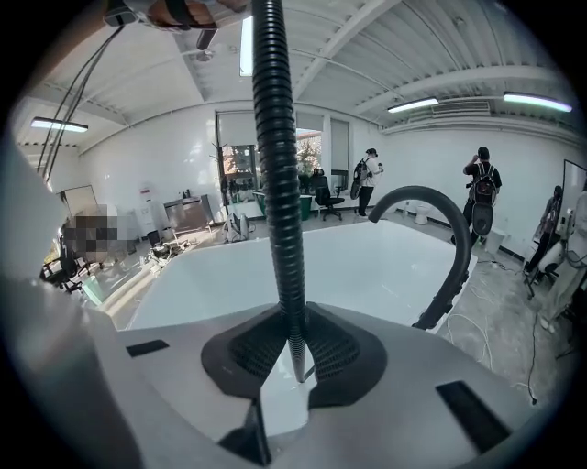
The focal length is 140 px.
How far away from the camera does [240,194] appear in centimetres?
312.0

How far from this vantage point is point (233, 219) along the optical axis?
201.4 centimetres

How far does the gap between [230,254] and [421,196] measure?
762 mm

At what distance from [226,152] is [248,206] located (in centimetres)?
135.4

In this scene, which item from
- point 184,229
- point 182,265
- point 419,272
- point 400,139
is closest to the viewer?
point 182,265

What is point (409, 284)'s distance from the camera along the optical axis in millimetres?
773

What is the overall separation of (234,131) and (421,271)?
3.82 meters

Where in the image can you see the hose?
[277, 184]

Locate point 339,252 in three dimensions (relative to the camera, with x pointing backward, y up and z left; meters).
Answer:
(-0.872, -0.100, -0.276)

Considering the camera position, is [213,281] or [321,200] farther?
[321,200]

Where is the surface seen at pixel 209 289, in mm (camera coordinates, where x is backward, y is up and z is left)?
(-659, -291, 480)

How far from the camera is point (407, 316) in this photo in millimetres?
676

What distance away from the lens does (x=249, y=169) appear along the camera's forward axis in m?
2.97

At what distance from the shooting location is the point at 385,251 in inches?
37.59

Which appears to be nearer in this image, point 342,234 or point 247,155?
point 342,234

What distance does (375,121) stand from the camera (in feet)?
9.79

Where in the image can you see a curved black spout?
[460,248]

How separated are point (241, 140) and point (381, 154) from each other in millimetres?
4083

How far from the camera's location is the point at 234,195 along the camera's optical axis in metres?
3.08
